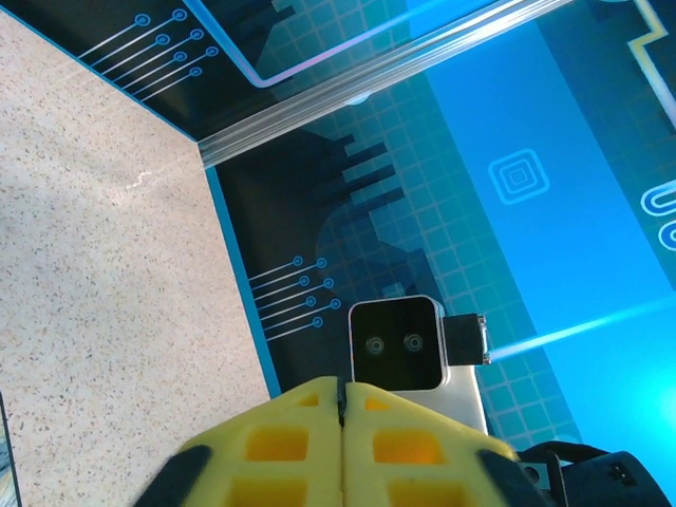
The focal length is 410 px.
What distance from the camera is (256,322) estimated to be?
696mm

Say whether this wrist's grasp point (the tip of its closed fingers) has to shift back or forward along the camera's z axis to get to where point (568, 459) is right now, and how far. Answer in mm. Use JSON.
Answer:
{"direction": "forward", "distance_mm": 121}

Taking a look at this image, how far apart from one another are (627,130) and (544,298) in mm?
281

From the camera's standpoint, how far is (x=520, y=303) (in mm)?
619

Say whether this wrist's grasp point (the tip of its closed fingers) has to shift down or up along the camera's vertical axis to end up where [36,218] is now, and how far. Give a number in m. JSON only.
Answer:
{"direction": "up", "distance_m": 0.064}

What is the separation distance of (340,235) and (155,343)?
36.0cm

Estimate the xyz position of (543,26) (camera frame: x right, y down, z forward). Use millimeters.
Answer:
(333, -366, 659)

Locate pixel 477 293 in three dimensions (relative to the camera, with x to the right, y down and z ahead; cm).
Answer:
(21.7, 6.2, 63.6)

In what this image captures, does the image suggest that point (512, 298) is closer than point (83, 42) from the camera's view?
No

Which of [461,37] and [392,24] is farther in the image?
[461,37]

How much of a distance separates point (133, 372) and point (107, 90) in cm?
35.6

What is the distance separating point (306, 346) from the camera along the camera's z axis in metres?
0.690

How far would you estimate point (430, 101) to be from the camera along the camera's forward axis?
693mm

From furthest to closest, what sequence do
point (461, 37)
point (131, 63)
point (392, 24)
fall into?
point (461, 37)
point (392, 24)
point (131, 63)

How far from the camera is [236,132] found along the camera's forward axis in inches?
29.26

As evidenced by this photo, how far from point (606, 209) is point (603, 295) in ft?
0.416

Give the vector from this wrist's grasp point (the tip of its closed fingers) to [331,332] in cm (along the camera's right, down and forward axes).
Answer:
(-1.3, 9.7, 59.1)

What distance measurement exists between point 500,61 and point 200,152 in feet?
1.756

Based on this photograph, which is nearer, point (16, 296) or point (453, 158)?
point (16, 296)

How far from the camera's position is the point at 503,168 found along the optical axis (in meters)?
0.650

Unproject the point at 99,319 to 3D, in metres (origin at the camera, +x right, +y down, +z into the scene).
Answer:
(-0.215, 0.060, 0.369)

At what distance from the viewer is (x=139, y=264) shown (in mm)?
450

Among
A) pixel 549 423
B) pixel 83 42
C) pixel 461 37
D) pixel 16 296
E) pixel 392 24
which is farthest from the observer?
pixel 461 37

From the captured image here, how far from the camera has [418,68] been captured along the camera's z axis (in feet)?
2.291

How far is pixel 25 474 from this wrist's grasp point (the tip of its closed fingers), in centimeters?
28.7

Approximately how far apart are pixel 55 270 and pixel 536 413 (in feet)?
2.043

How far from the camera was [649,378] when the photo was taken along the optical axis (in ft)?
1.847
